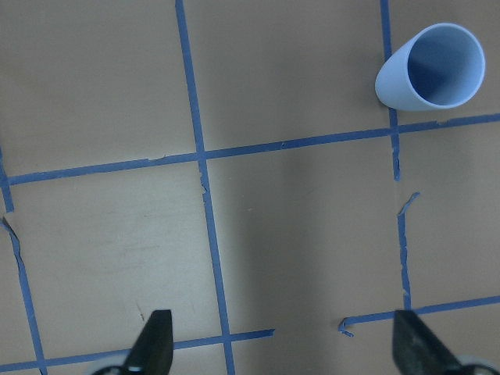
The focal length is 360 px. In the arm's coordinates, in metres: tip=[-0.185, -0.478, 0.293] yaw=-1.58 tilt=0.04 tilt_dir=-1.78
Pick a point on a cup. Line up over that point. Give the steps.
Cup: pixel (434, 72)
Going straight down, the gripper lands at: (253, 208)
Gap right in the picture ≈ 0.203 m
Gap up in the picture ≈ 0.156 m
Picture right, in the arm's axes = (cos(yaw), sin(yaw)) = (cos(-1.58), sin(-1.58)) = (-0.009, -1.000)
Picture up, in the arm's axes = (-sin(yaw), cos(yaw)) = (1.000, -0.009)
Move = gap right × picture right + gap up × picture up = 0.203 × (-0.009, -1.000) + 0.156 × (1.000, -0.009) = (0.154, -0.204) m
New position = tip + move = (-0.185, -0.478) + (0.154, -0.204) = (-0.031, -0.682) m
Length of the move = √(0.154² + (-0.204)²) = 0.256 m
Lined up already (within 0.02 m)? 0.256 ≥ 0.02, so no
